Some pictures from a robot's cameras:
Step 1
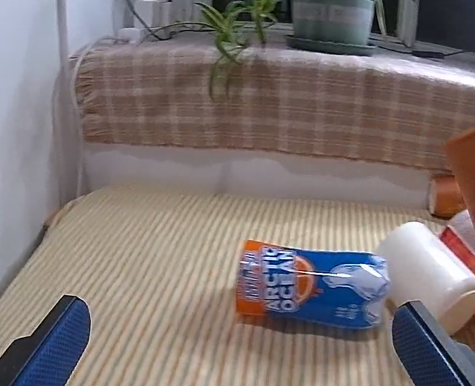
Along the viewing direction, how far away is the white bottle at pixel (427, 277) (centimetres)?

Roughly 27.3 centimeters.

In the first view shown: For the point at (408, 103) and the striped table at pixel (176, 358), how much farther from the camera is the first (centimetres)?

Roughly 16.5 centimeters.

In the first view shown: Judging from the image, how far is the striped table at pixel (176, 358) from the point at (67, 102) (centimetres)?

Roughly 39.7 centimeters.

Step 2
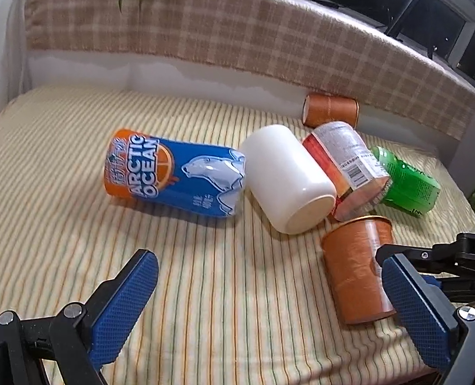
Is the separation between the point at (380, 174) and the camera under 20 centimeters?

Nope.

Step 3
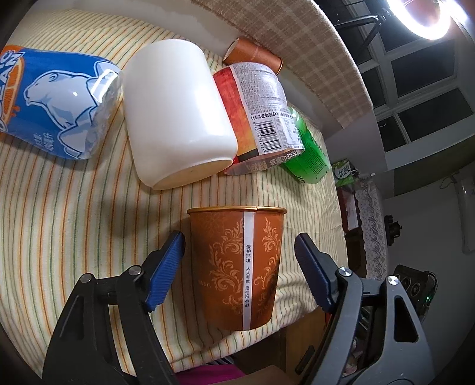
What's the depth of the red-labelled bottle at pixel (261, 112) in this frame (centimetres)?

Roughly 13.8 centimeters.

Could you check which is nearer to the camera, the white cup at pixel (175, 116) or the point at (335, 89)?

The white cup at pixel (175, 116).

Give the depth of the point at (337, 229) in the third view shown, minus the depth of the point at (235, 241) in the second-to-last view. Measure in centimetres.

10.7 centimeters.

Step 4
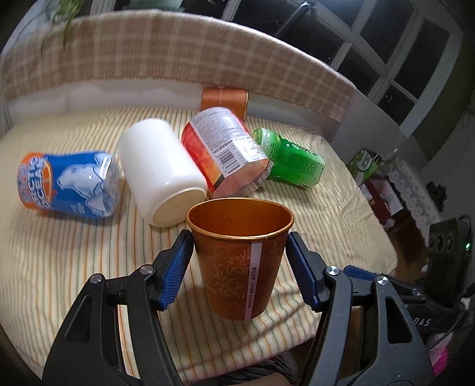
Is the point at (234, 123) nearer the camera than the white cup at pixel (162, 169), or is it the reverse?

The white cup at pixel (162, 169).

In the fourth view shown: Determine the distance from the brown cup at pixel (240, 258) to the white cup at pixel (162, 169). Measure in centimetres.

Roughly 9.7 centimeters.

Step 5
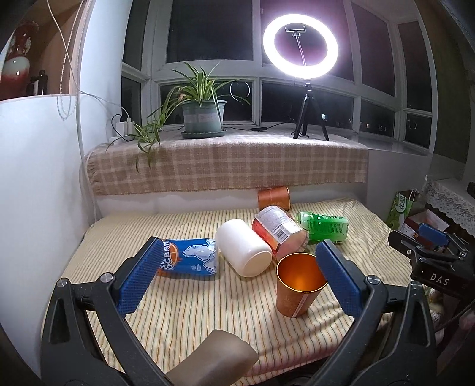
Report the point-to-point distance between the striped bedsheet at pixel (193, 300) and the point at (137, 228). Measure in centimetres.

Roughly 26.9 centimeters.

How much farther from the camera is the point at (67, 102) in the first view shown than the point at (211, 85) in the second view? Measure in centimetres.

7.0 centimeters.

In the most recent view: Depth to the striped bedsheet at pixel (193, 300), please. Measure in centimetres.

Roughly 24.8 centimeters.

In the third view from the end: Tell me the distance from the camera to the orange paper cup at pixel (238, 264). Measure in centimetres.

Roughly 9.7 centimeters.

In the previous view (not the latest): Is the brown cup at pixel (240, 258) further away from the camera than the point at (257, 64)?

Nope.

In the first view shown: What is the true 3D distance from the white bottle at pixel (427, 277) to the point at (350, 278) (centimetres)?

Roughly 7.0 centimeters.

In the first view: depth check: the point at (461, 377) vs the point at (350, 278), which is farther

The point at (350, 278).

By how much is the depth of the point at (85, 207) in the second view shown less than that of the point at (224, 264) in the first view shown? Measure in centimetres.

14.0 centimeters.

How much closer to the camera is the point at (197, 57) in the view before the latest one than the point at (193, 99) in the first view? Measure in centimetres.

21.1 centimeters.

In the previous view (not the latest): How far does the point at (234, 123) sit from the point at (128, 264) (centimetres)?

Roughly 18.6 centimeters.

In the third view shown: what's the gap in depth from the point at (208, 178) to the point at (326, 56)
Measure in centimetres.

Roughly 8.5 centimeters.

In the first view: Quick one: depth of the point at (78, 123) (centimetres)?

Roughly 50.6 centimeters.

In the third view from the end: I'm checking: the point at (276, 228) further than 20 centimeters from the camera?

Nope.

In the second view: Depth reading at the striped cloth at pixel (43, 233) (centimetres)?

Roughly 20.6 centimeters.

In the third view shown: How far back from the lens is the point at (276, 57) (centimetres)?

Roughly 24.9 centimeters.

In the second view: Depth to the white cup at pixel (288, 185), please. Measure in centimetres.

Roughly 23.9 centimeters.

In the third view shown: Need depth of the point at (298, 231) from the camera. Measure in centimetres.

Roughly 25.0 centimeters.

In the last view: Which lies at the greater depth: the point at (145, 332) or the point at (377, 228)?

The point at (377, 228).

